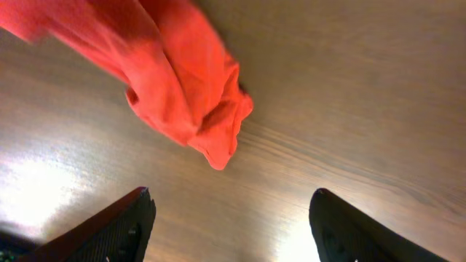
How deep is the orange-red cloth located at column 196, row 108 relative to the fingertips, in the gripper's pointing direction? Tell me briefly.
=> 9.8 in.
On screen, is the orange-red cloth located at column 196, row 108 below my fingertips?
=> No.
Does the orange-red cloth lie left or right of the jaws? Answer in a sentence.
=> That's left.
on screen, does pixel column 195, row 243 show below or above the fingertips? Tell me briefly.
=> In the image, pixel column 195, row 243 is below the fingertips.
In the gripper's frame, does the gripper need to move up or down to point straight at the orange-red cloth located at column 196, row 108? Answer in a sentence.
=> It's down in the gripper's frame.
